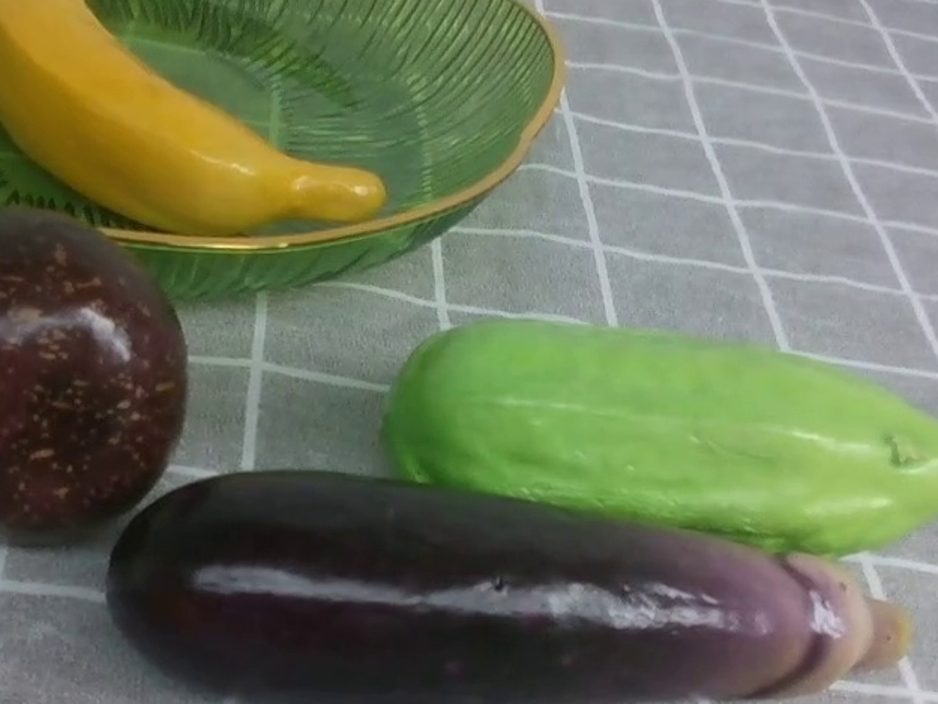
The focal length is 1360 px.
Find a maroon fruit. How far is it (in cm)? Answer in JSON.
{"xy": [20, 382], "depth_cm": 24.0}
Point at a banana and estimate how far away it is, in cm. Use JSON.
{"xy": [126, 137], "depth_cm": 34.0}
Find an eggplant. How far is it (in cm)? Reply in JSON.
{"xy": [320, 592], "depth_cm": 23.7}
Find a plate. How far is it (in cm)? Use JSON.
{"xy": [366, 47], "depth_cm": 44.1}
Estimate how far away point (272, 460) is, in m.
0.309
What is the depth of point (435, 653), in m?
0.241
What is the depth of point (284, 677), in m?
0.240
